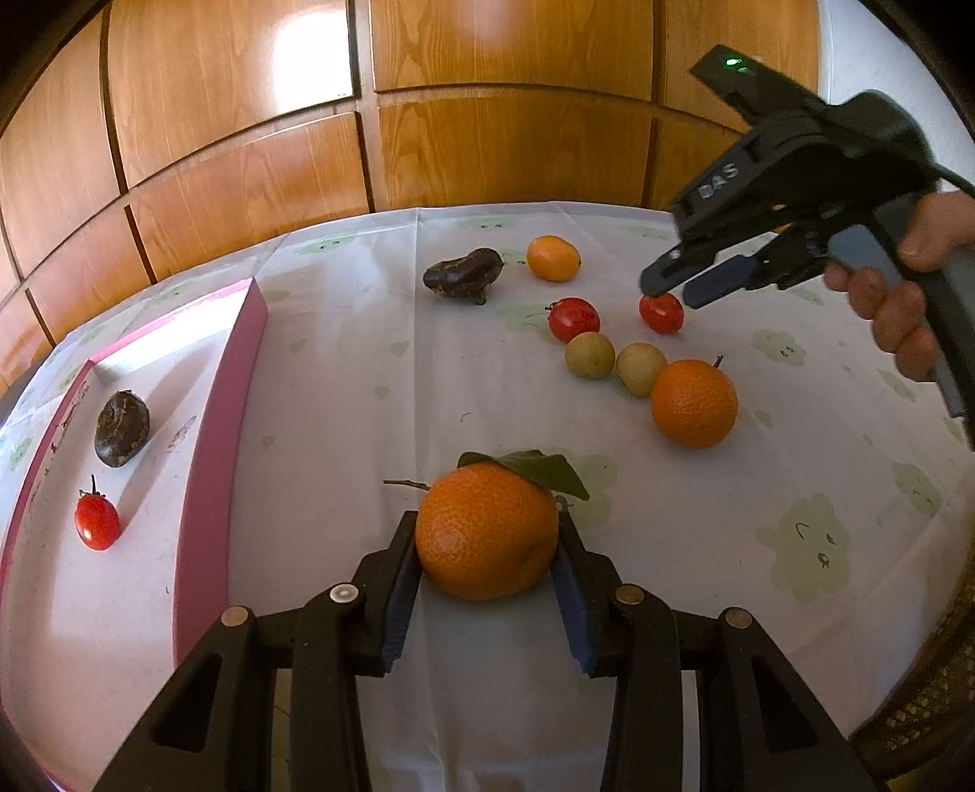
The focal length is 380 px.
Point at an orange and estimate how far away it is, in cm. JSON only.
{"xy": [485, 523], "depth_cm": 8.8}
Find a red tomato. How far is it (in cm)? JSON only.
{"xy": [570, 317], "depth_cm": 18.9}
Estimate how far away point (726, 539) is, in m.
0.116
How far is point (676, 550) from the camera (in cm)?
11.6
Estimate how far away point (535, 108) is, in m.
0.337
